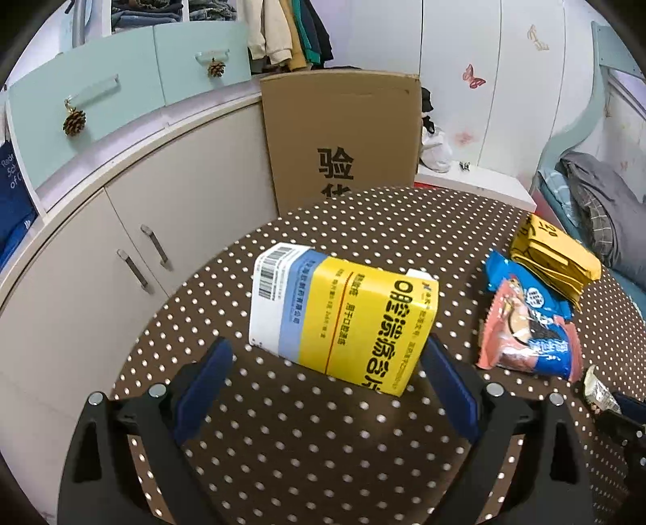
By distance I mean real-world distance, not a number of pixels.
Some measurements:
Between point <131, 190> and point <327, 455>, what's the distance?
Answer:
49.2 centimetres
Tell me how far it is between point <246, 167> and point <229, 412>.
Answer:
68.5 centimetres
Estimate the real-world distance between point <313, 311> and point <135, 163>.
Answer:
45.3 centimetres
How far into the scene is point <229, 412>, counting from the camera?
Answer:
11.6 centimetres
Ranking point <145, 258> and point <135, 163> by distance from the camera, which comes out farther?
Answer:
point <145, 258>
What distance separates point <327, 455> from the camera?
Answer:
10.0 centimetres
